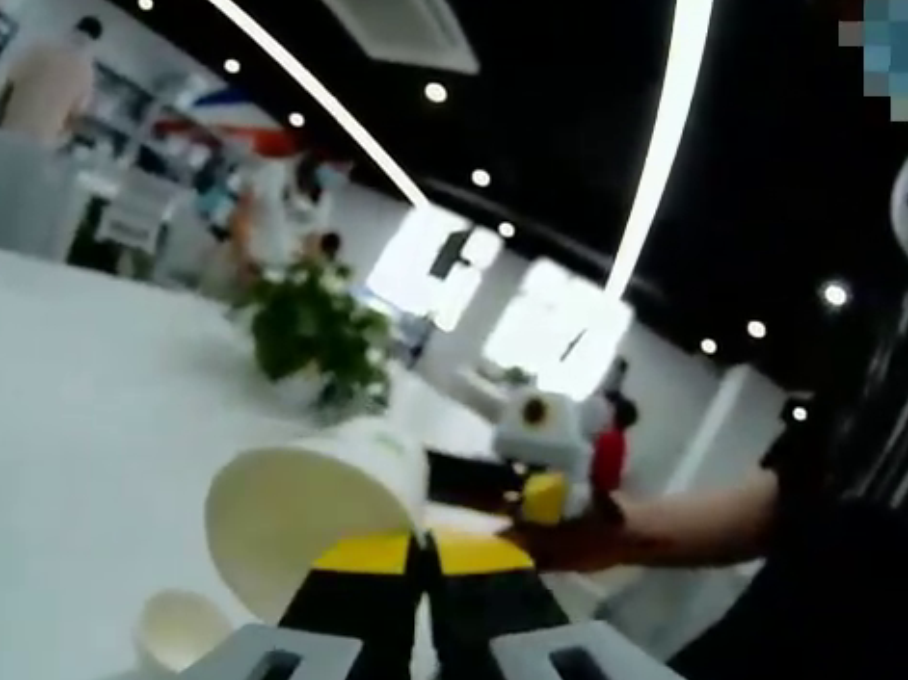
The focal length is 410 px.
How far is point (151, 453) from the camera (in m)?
0.475
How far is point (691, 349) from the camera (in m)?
4.375
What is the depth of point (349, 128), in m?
4.142
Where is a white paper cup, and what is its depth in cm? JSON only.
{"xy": [284, 501], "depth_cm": 10.3}
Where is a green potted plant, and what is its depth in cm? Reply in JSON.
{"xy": [311, 324], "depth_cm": 79.8}
